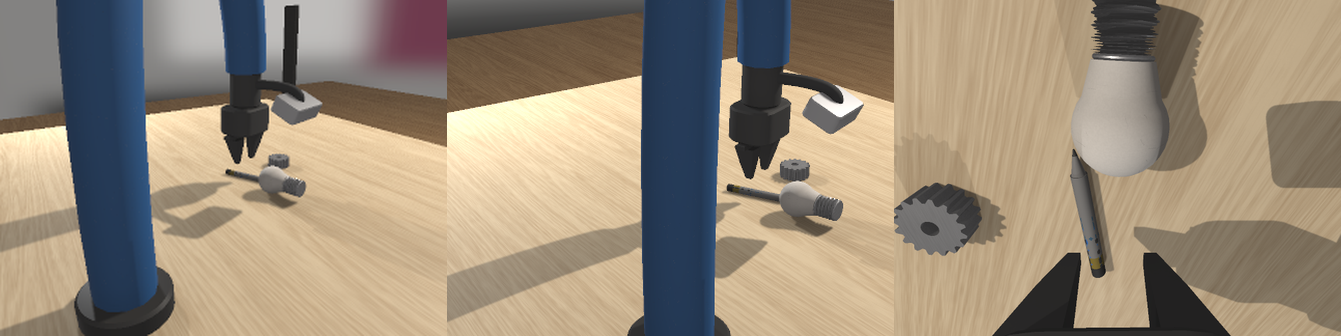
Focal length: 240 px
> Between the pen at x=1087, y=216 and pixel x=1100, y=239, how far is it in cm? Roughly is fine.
3 cm.
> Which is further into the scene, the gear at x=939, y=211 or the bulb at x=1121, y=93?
The gear.
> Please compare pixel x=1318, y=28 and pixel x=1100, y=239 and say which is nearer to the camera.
Pixel x=1318, y=28.
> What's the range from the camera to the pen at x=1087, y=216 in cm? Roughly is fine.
14 cm.
